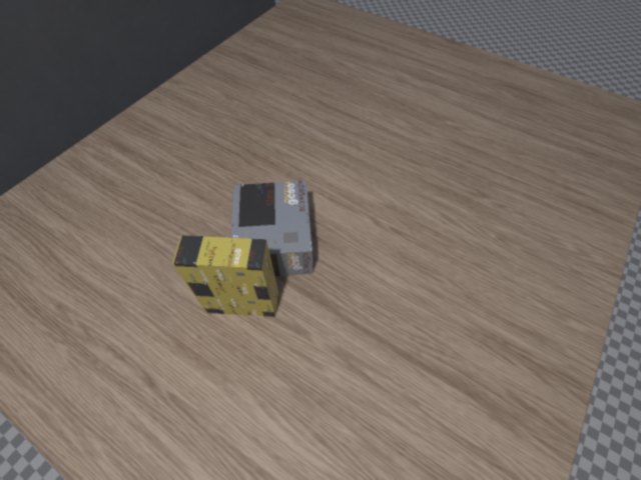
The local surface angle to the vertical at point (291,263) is 0 deg.
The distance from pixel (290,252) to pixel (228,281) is 9 cm.
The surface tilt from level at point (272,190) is 0 deg.
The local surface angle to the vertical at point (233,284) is 0 deg.
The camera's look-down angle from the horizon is 58 deg.
